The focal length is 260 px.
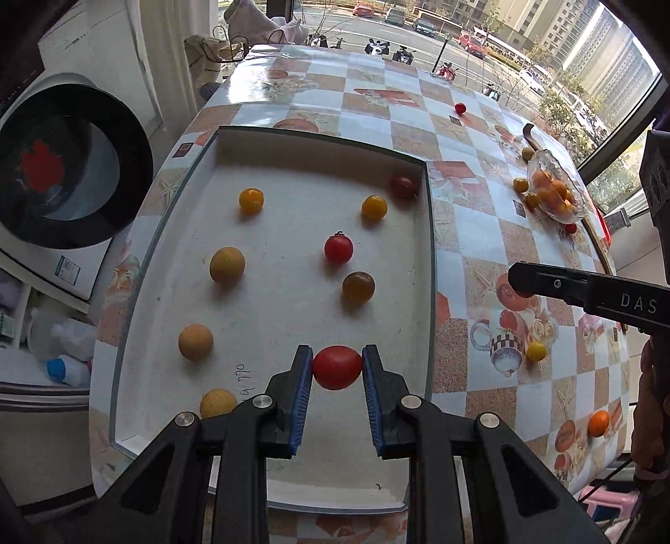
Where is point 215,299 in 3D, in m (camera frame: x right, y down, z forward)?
(-0.092, 0.010, 0.180)

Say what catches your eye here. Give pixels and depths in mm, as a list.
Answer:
- red tomato [337, 367]: 109 mm
- white tray [431, 250]: 189 mm

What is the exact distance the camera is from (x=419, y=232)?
21.7cm

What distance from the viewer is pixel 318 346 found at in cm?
18.1

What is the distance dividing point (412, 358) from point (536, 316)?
0.17 m

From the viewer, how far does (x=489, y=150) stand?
0.31 m

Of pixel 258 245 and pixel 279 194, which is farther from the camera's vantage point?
pixel 279 194

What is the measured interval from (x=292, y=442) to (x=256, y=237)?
17.0 cm

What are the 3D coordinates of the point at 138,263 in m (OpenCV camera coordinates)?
(-0.180, -0.021, 0.182)

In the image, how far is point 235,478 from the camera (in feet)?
0.14

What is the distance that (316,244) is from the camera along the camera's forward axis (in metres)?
0.21

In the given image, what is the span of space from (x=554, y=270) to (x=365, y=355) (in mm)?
125

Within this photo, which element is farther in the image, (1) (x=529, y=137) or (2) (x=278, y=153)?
(1) (x=529, y=137)

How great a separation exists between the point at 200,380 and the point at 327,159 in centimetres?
22.6

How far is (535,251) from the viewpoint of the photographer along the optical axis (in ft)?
0.84

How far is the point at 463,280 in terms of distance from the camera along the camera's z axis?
0.731 ft

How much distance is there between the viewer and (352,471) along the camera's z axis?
0.503 feet

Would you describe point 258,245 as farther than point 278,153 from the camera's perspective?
No
